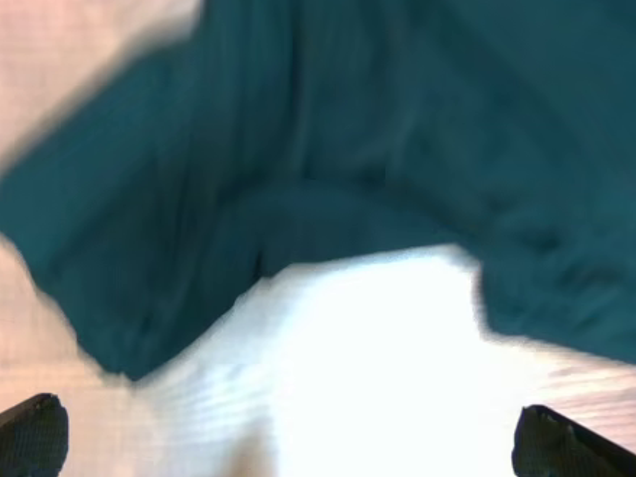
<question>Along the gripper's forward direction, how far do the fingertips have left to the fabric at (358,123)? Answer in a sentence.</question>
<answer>Ignoring sideways offset, the fabric at (358,123) is ahead of the fingertips along the tool axis by 234 millimeters.</answer>
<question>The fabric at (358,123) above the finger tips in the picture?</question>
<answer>Yes.</answer>
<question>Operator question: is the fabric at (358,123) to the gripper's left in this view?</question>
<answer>No.</answer>
